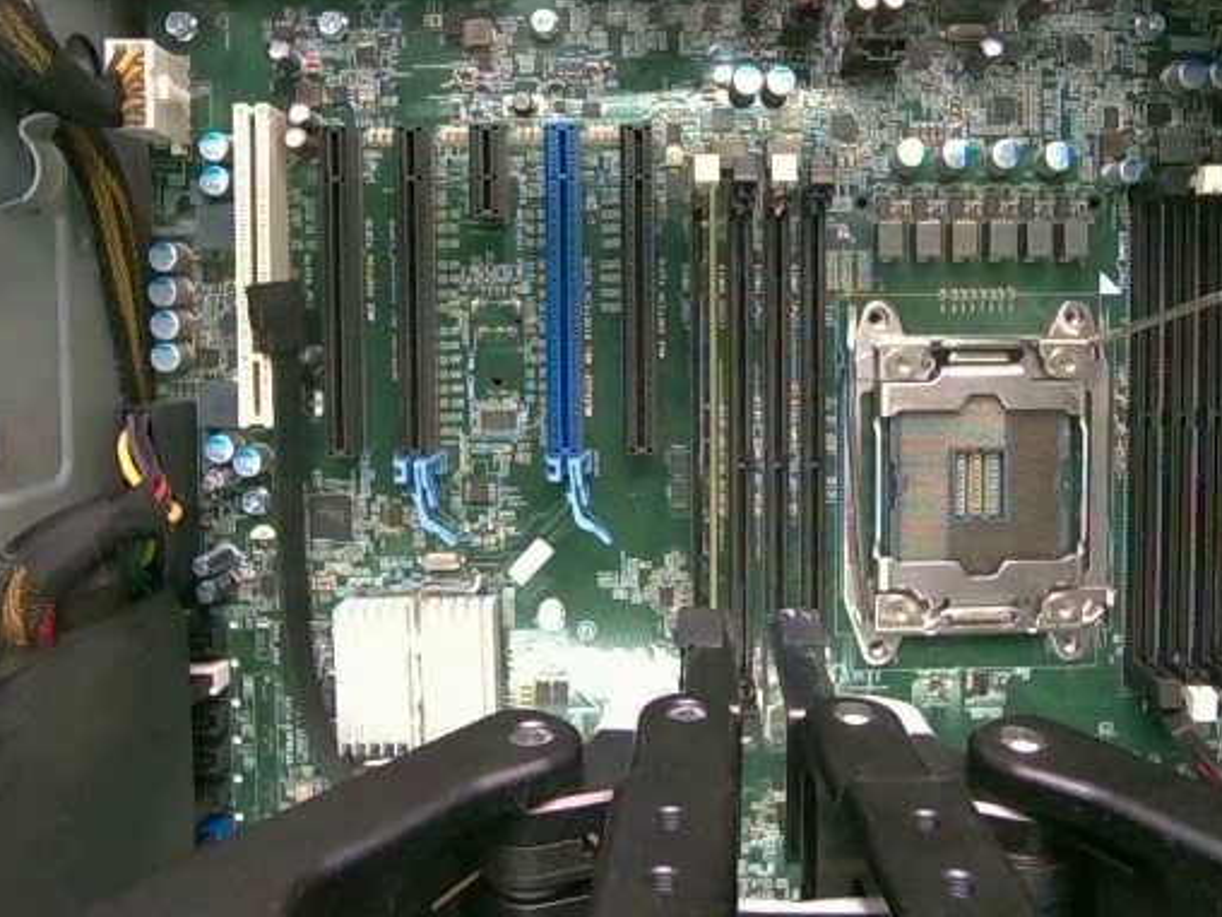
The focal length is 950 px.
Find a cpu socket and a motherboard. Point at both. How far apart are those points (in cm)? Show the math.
Cpu socket: at (977, 434), depth ≈ 26.6 cm
Motherboard: at (715, 290), depth ≈ 26.4 cm
Difference across the image ≈ 8.4 cm
Depth difference = 26.6 − 26.4 = 0.2 cm
Straight-line distance = √(difference across the image² + depth difference²) = √(8.4² + 0.2²) = 8.4 cm
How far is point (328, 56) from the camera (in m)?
0.262
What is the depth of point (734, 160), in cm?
24.7
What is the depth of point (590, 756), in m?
0.103
